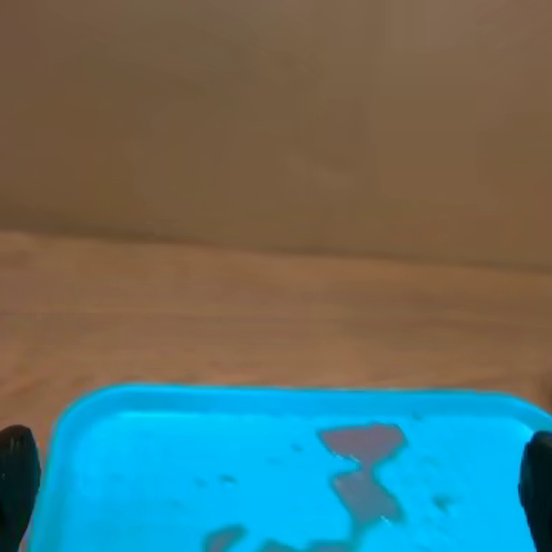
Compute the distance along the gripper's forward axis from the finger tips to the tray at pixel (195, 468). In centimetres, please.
16.9

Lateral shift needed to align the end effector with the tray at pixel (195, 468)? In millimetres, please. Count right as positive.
-56

